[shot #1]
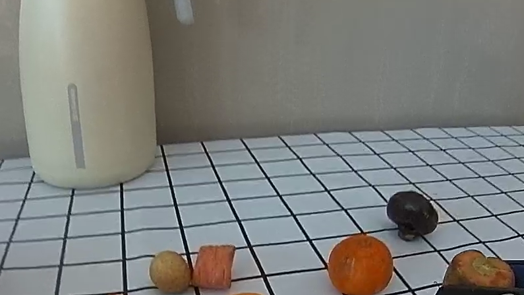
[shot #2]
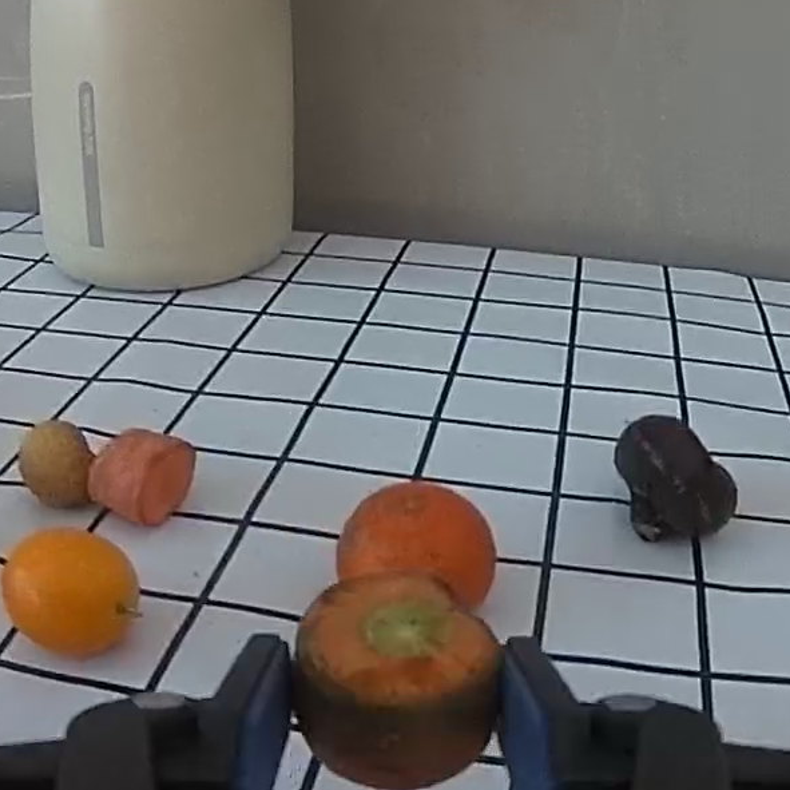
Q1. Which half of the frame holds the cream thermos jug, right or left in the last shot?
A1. Left.

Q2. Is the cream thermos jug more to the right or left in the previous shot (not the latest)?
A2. Left.

